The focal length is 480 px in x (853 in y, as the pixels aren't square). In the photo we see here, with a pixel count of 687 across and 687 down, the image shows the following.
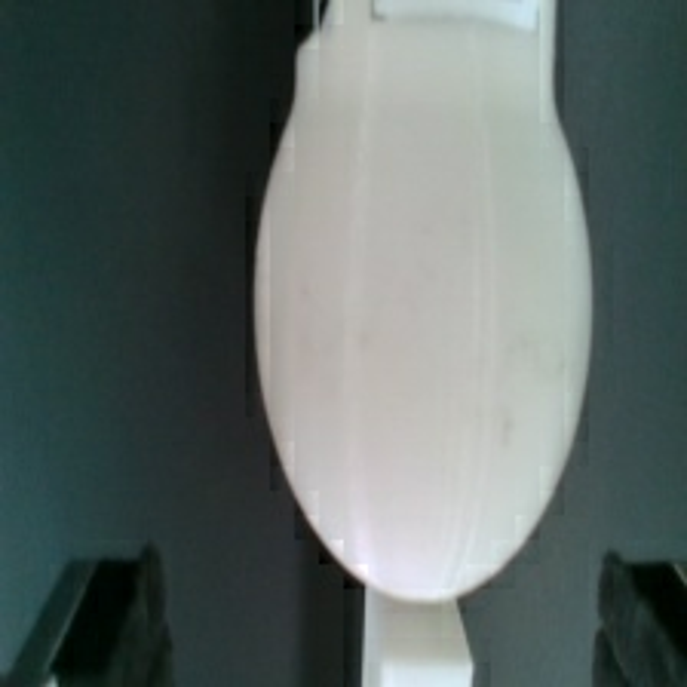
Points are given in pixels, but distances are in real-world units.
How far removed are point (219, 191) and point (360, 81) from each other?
0.06 meters

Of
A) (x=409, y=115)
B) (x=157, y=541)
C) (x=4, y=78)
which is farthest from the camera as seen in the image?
(x=157, y=541)

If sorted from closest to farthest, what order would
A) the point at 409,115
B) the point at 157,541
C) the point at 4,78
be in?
the point at 409,115, the point at 4,78, the point at 157,541

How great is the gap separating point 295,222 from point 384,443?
0.078ft

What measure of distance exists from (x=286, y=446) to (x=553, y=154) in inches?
1.95

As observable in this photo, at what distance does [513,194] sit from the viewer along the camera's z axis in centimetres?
7.1

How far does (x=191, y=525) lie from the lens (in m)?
0.13

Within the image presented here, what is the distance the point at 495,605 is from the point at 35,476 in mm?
127

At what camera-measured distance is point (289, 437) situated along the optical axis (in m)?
0.08

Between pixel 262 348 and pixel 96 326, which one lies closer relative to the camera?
pixel 262 348

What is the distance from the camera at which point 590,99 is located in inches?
4.66

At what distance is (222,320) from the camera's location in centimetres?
12.2

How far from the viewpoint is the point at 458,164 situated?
69mm

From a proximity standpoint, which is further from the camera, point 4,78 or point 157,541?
point 157,541

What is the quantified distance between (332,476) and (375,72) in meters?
0.04

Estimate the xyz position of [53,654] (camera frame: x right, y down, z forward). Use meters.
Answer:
(-0.039, 0.023, 0.064)

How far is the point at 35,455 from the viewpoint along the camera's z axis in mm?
125

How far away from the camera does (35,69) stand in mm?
109

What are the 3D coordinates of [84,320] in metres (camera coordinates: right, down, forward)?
(-0.065, -0.002, 0.120)

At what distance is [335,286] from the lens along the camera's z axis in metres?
0.07

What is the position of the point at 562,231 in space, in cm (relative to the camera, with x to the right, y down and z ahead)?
(3.2, -0.9, 7.3)

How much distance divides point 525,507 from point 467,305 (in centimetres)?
2.2
